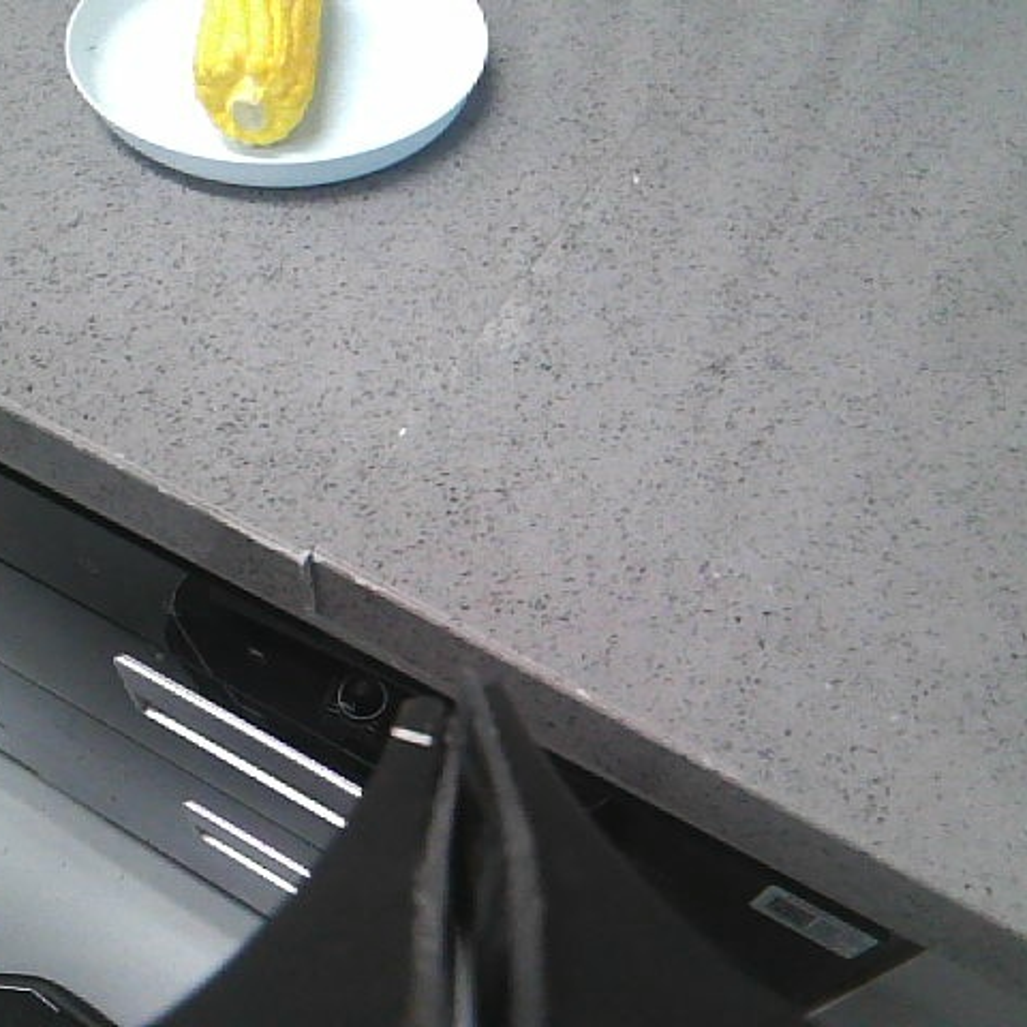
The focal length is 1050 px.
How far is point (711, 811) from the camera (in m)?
0.32
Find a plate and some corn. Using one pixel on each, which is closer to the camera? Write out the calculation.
Plate: at (403, 63), depth ≈ 48.6 cm
Corn: at (257, 43), depth ≈ 41.5 cm
Depths: 41.5 < 48.6
Closer: corn
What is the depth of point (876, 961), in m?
0.36
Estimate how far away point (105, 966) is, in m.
1.07
